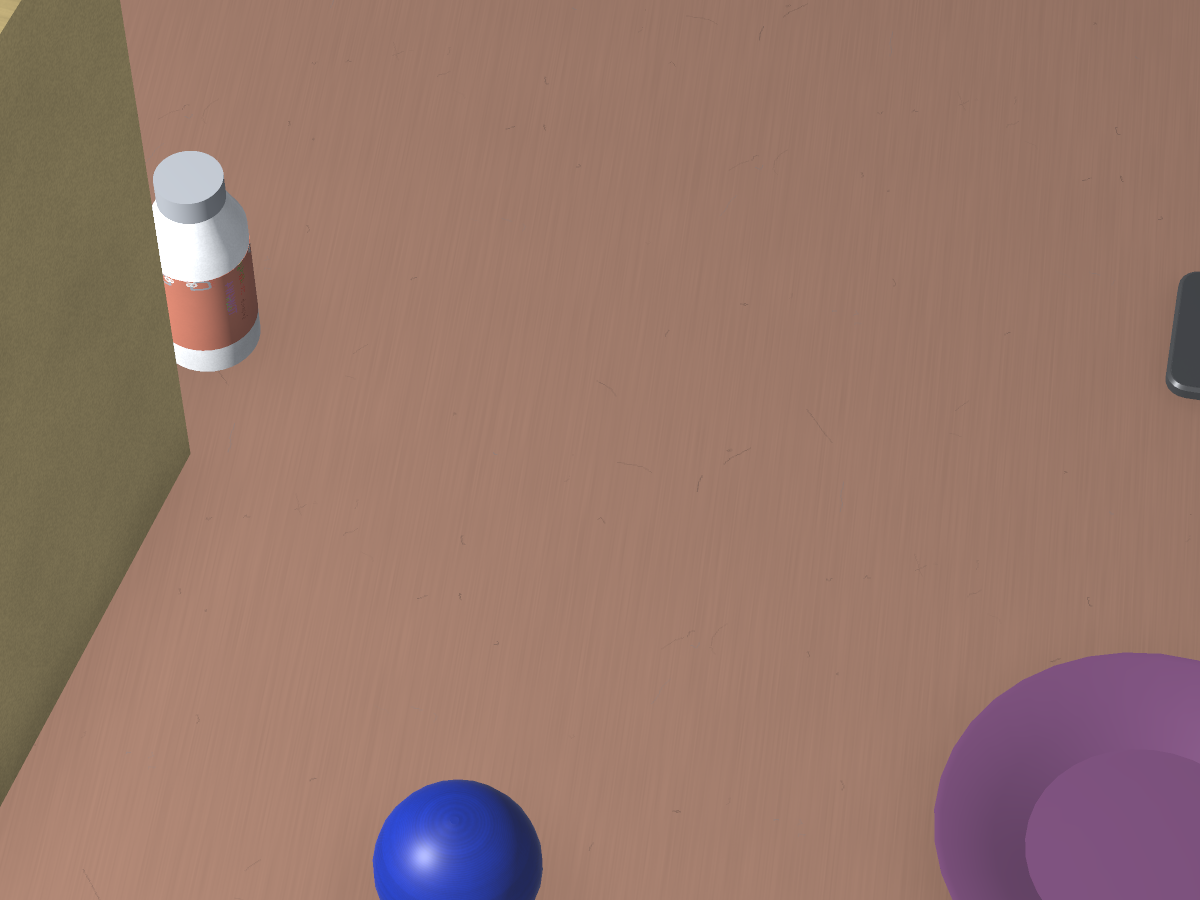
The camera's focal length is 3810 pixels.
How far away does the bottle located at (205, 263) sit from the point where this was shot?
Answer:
1.63 m
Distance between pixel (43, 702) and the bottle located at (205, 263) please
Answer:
0.20 m
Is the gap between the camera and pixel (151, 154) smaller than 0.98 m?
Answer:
No
